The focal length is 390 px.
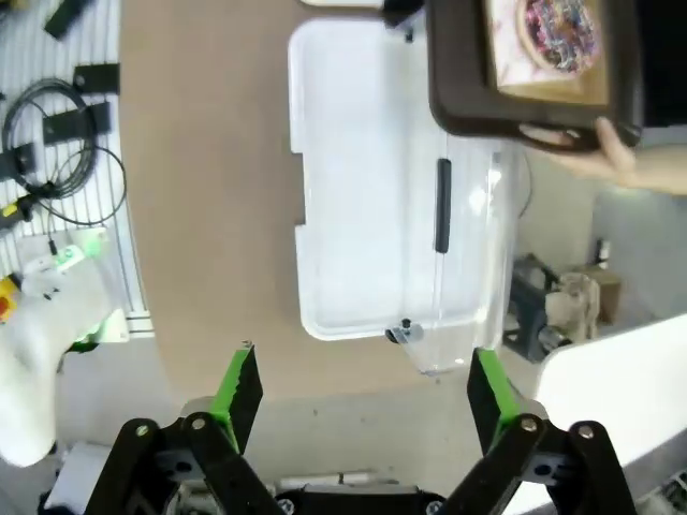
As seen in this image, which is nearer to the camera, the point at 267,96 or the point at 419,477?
the point at 267,96

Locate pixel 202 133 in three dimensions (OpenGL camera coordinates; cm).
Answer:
(-19.3, 18.1, -48.6)

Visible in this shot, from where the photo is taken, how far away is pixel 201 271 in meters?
0.546

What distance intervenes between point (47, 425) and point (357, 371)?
50.0cm

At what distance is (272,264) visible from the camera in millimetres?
559

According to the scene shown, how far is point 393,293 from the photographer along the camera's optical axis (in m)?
0.590

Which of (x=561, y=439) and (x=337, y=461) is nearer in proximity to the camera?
(x=561, y=439)

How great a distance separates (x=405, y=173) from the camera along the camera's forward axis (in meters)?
0.538

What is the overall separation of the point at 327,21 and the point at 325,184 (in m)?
0.224

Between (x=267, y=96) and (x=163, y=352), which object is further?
(x=163, y=352)

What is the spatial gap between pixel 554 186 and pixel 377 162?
1382mm

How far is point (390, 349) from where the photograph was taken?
63.6 centimetres

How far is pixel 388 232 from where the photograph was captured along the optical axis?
1.838 ft

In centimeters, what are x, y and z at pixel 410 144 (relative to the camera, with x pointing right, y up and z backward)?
(9.4, 17.2, -52.4)

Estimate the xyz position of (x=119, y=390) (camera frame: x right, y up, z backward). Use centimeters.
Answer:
(-103.9, -57.4, -153.1)

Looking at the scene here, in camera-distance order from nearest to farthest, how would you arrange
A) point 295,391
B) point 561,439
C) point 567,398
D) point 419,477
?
point 561,439 < point 295,391 < point 567,398 < point 419,477

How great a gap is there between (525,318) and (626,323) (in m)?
1.175

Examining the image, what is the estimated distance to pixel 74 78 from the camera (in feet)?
1.720

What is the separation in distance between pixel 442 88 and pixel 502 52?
79mm

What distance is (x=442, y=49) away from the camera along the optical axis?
32.4 cm

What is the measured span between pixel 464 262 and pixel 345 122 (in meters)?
0.283

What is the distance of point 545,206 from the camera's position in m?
1.570

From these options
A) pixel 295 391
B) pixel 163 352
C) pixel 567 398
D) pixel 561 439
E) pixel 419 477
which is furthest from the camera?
pixel 419 477
